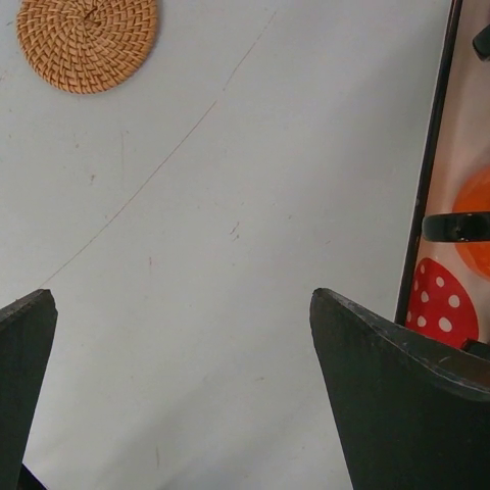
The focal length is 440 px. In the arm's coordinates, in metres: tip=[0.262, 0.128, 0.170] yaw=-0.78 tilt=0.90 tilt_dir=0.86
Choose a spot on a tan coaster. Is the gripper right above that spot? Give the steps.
Tan coaster: pixel (85, 38)
Spot straight below the gripper: (201, 273)
Error right in the image ≈ -0.080 m
Error up in the image ≈ 0.163 m
Image right, in the arm's axes = (cos(yaw), sin(yaw)) = (cos(-0.78), sin(-0.78)) = (0.711, -0.703)
Image up, in the arm's axes = (-sin(yaw), cos(yaw)) = (0.703, 0.711)
Move = error right × image right + error up × image up = -0.080 × (0.711, -0.703) + 0.163 × (0.703, 0.711) = (0.058, 0.172) m
Target = tip + move = (0.262, 0.128) + (0.058, 0.172) = (0.320, 0.300) m
Length of the move = √(0.058² + 0.172²) = 0.182 m
Lined up (within 0.02 m)? 0.182 ≥ 0.02, so no
